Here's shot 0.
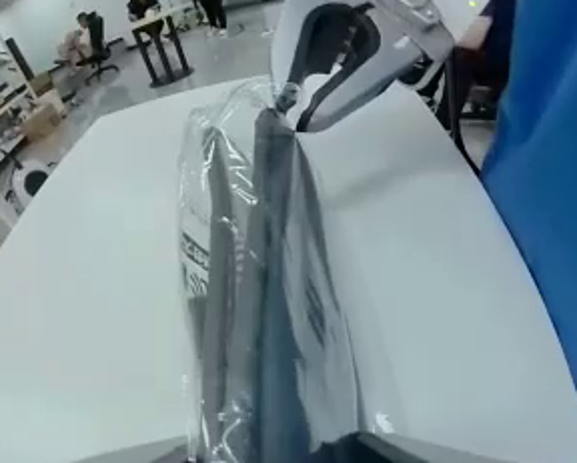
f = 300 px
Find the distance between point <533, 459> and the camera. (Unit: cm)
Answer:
12.2 cm
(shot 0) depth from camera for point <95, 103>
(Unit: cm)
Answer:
366.2 cm
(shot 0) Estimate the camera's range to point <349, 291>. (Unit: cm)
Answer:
22.9 cm
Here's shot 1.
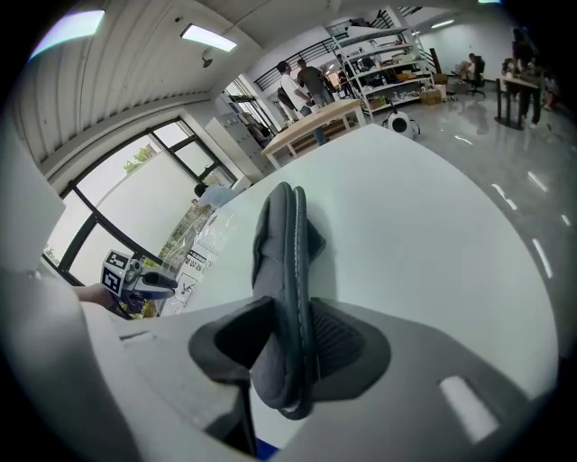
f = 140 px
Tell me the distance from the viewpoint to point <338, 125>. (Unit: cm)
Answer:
259.0 cm
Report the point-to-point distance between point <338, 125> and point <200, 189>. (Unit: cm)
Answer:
322.1 cm
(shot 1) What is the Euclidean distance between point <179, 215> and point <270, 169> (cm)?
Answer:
261.3 cm
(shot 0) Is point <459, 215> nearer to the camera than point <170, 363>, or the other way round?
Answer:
point <170, 363>
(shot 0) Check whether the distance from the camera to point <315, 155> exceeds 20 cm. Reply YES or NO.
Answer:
YES
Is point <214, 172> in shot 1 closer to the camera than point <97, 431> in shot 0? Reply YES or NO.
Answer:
NO
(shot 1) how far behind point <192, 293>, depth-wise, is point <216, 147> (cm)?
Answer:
245.3 cm
